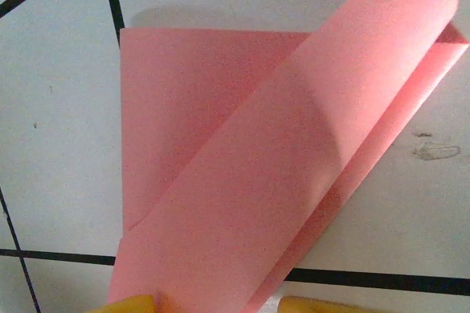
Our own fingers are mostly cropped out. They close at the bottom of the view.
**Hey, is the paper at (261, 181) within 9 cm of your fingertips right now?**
yes

